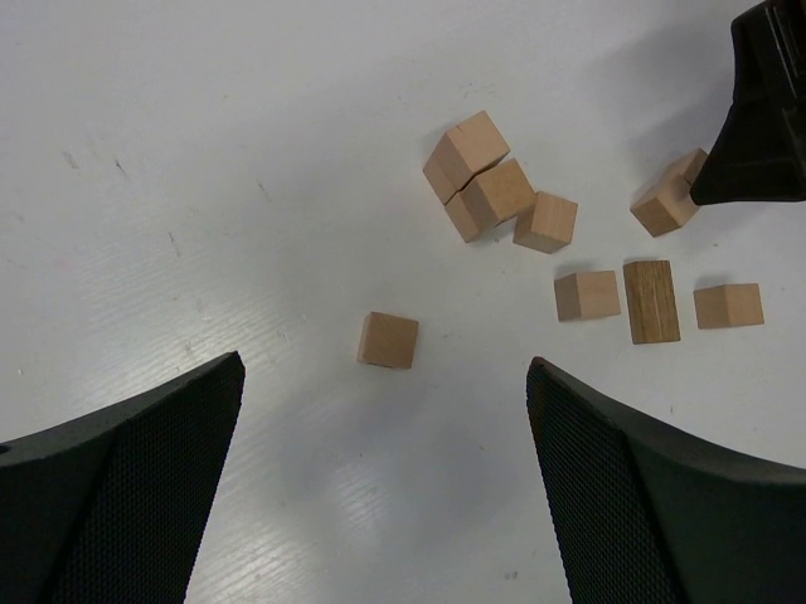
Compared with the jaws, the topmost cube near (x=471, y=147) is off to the right.
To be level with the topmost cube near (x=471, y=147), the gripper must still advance 6.8 in.
